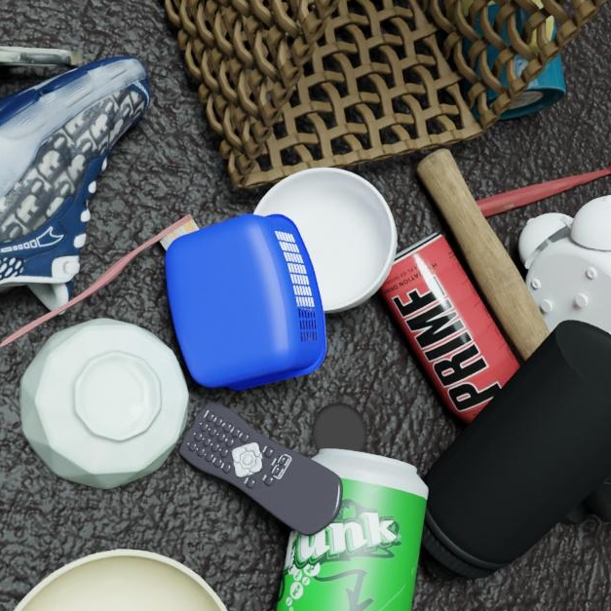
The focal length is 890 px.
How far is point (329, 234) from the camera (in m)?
0.624
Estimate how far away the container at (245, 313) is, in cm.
60.7
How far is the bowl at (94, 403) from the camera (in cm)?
59.1
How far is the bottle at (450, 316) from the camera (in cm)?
67.4
